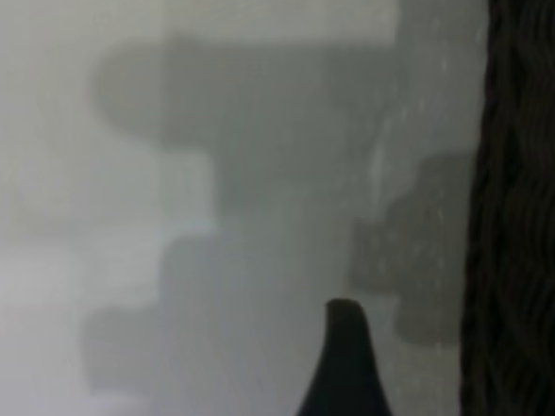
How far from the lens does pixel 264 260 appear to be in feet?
0.615

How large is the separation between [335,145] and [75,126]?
3.20 inches

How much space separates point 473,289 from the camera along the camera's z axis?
0.191m

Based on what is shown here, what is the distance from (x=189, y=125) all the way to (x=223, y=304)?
0.191 feet

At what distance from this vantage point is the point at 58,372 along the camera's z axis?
18.5 cm

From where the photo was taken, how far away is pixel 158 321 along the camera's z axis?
186 mm

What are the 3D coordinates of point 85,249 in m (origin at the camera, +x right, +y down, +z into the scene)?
(-0.060, 0.013, 0.183)

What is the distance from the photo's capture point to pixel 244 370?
190 millimetres

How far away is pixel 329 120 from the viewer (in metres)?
0.185

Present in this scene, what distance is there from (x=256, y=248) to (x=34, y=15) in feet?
0.320

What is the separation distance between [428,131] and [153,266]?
98 mm

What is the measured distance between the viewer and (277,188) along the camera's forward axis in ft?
0.609

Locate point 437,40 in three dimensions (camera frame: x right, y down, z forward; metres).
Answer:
(0.051, -0.053, 0.185)

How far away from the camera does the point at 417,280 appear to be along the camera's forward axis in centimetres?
19.2

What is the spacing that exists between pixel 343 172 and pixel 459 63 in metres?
0.051

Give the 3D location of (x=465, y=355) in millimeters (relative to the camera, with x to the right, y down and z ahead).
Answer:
(63, 49, 195)

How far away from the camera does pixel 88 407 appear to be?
0.187 metres
